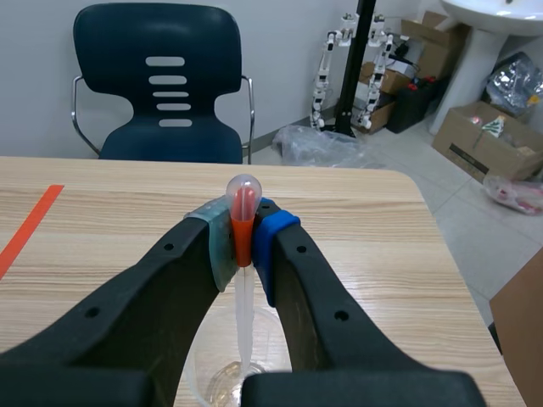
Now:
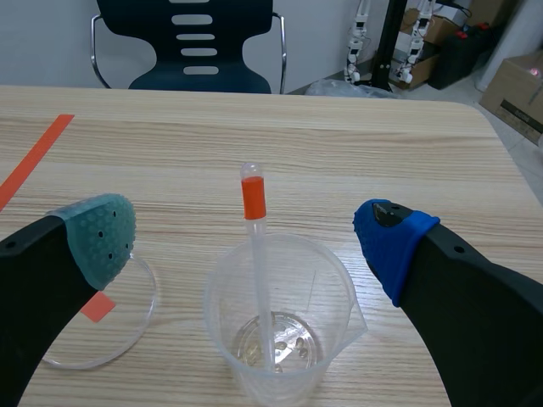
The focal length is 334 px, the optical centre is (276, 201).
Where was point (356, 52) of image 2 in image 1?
[320, 101]
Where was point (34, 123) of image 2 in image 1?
[27, 194]
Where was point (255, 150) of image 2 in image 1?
hidden
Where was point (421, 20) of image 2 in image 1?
[376, 75]
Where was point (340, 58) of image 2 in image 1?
[306, 105]
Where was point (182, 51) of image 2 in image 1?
[158, 106]
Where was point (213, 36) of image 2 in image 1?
[187, 94]
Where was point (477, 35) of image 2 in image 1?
[425, 86]
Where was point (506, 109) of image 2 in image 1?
[454, 152]
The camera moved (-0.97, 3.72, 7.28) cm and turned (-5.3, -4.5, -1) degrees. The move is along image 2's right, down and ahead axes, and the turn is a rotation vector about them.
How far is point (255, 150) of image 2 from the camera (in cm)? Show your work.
Same point in image 1: hidden, so can't triangulate
Depth by eye ≈ 37.0 cm
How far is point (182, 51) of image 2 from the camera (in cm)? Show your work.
Same point in image 1: (158, 106)
Lens distortion: small
With the camera's turn undone = (158, 106) rotated by (5.3, 4.5, 1) degrees = (186, 73)
Parallax in y = 73 - 51 = 22 px
Pixels from centre = 73 - 201 = -128 px
Depth = (focal length * move down - pixels from centre * move ahead) / parallax = (334 * 3.72 - (-128) * 7.28) / 22 = (1242.48 - (-931.84)) / 22 = 2174.32 / 22 = 98.8 cm
